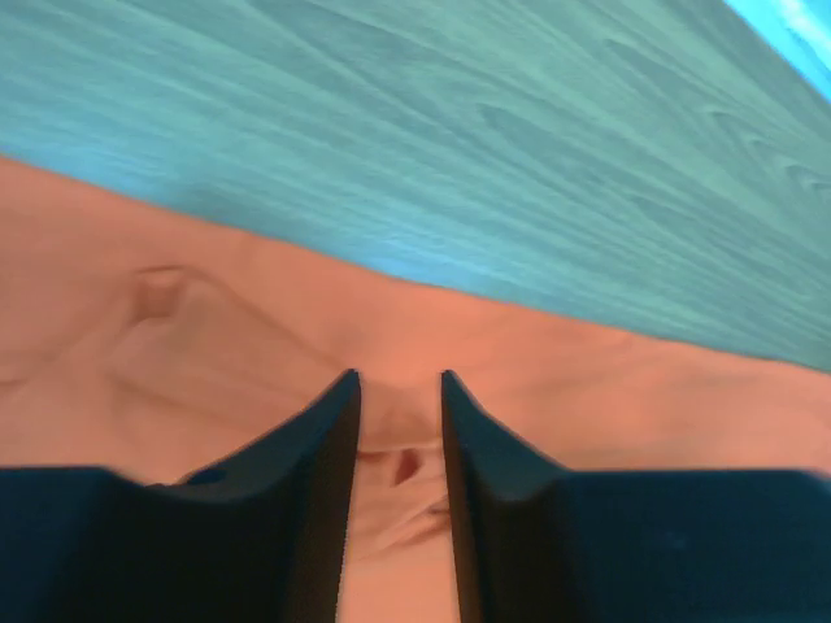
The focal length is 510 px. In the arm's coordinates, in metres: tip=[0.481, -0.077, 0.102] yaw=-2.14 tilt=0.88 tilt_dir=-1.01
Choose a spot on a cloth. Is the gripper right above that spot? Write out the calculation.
Cloth: pixel (165, 336)
Going straight down, the gripper lands at: (316, 336)
Offset right in the image ~ -0.061 m
Offset up in the image ~ 0.004 m
Image right, in the arm's axes = (cos(yaw), sin(yaw)) = (cos(-2.14), sin(-2.14)) = (-0.539, -0.842)
Image up, in the arm's axes = (-sin(yaw), cos(yaw)) = (0.842, -0.539)
Move = offset right * image right + offset up * image up = -0.061 * (-0.539, -0.842) + 0.004 * (0.842, -0.539) = (0.036, 0.049) m
New position = tip + move = (0.481, -0.077) + (0.036, 0.049) = (0.517, -0.028) m
Distance to move = sqrt(0.036**2 + 0.049**2) = 0.061 m
Lined up (within 0.02 m)? 0.061 >= 0.02, so no
